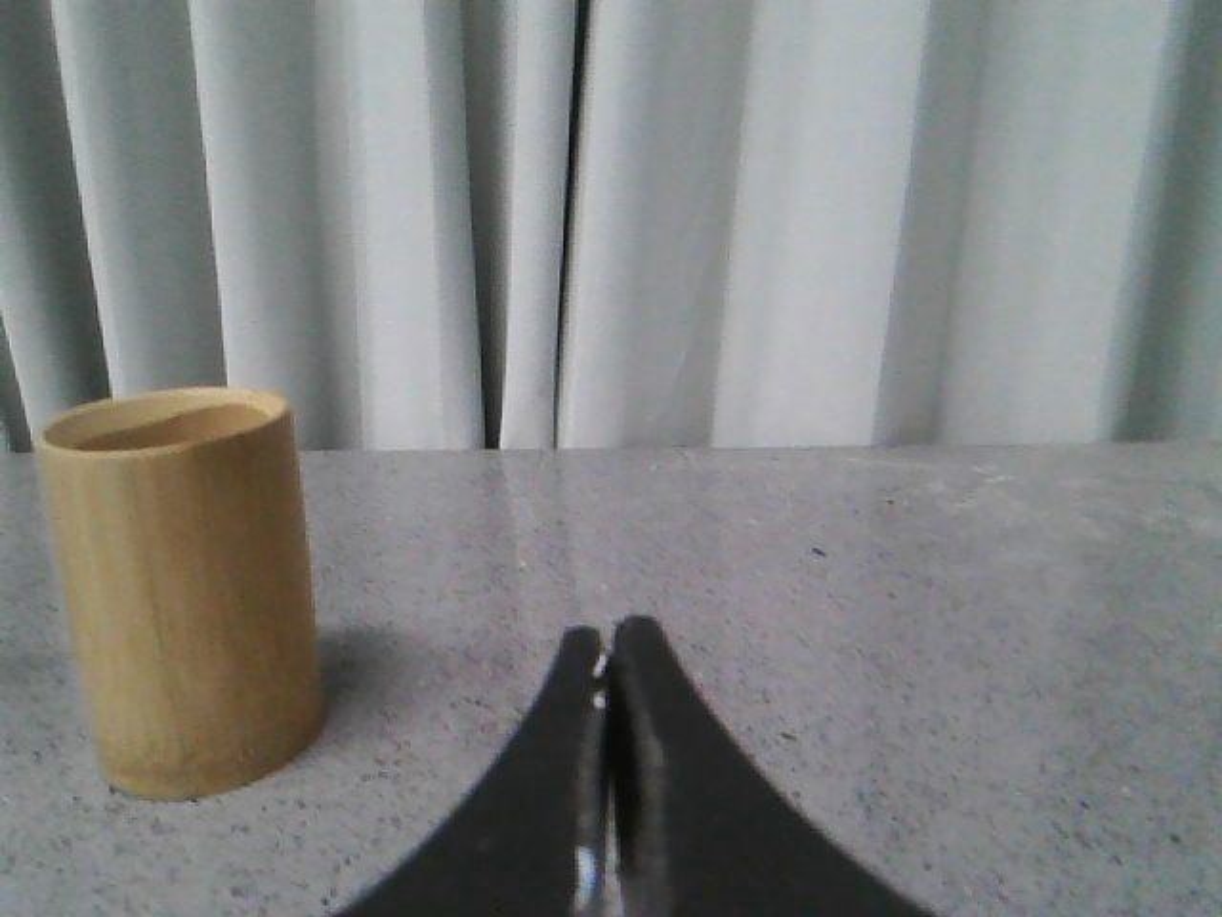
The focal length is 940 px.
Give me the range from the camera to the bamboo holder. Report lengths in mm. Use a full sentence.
From the look of it, the bamboo holder is 298 mm from the camera.
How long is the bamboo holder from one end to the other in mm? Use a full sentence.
In real life, the bamboo holder is about 149 mm long.
